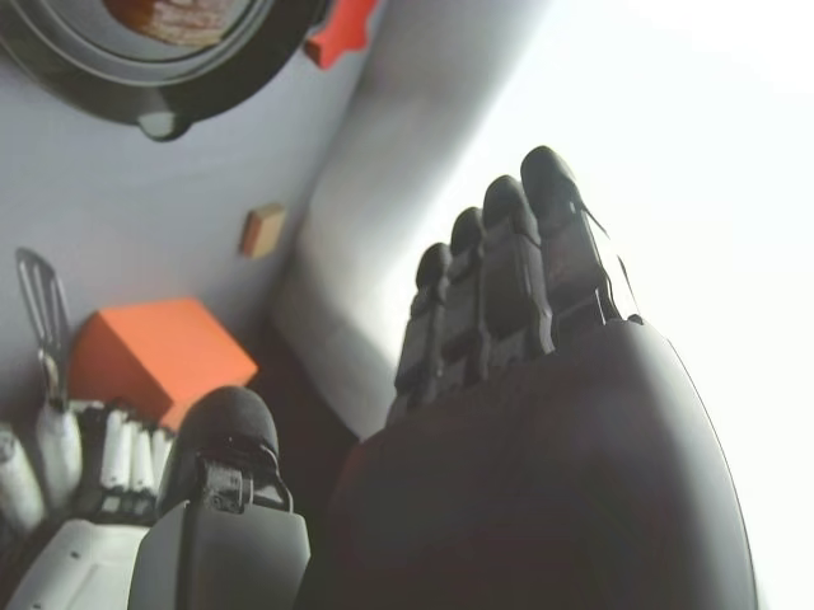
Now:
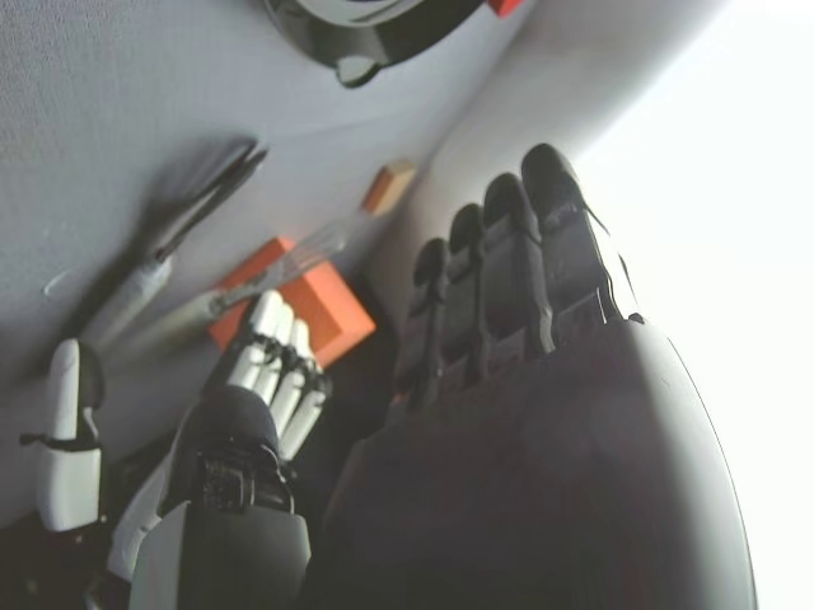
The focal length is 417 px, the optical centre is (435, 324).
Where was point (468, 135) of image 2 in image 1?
[337, 177]
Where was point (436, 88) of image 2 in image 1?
[284, 136]
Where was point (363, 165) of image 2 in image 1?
[222, 212]
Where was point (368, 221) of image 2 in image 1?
[249, 264]
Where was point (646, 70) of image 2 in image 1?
[477, 109]
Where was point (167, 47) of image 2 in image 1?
out of view
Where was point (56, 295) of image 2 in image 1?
out of view
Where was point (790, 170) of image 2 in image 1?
[614, 188]
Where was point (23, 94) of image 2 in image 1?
out of view
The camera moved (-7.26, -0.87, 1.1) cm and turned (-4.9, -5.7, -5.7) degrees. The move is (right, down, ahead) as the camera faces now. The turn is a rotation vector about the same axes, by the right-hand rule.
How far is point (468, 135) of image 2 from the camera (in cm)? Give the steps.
Match in image 1: (337, 177)
Lens distortion: small
With the camera's turn undone = (337, 177) rotated by (4.9, 5.7, 5.7) degrees = (394, 131)
Parallax in x = 394 - 468 = -74 px
Pixels from centre = 394 - 435 = -41 px
Depth = (focal length × move right - pixels from centre × move ahead) / parallax = (417 × (-7.26) - (-41) × 1.1) / (-74) = (-3027.42 - (-45.1)) / (-74) = -2982.32 / (-74) = 40.3 cm
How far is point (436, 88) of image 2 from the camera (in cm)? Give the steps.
Match in image 1: (284, 136)
Lens distortion: small
With the camera's turn undone = (284, 136) rotated by (4.9, 5.7, 5.7) degrees = (345, 85)
Parallax in x = 345 - 436 = -91 px
Pixels from centre = 345 - 435 = -90 px
Depth = (focal length × move right - pixels from centre × move ahead) / parallax = (417 × (-7.26) - (-90) × 1.1) / (-91) = (-3027.42 - (-99)) / (-91) = -2928.42 / (-91) = 32.2 cm
